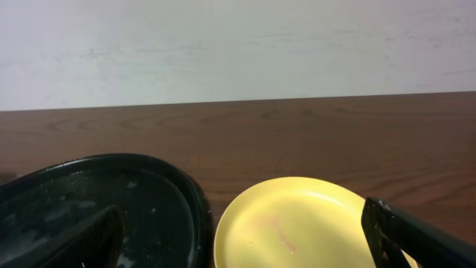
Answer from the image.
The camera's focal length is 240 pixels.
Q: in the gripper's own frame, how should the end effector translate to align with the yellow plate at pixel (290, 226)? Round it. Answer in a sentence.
Along its own axes, the gripper should go toward the yellow plate by 2 inches to the right and 6 inches down.

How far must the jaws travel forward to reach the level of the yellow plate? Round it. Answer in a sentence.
The axial distance from the jaws to the yellow plate is 5 inches.

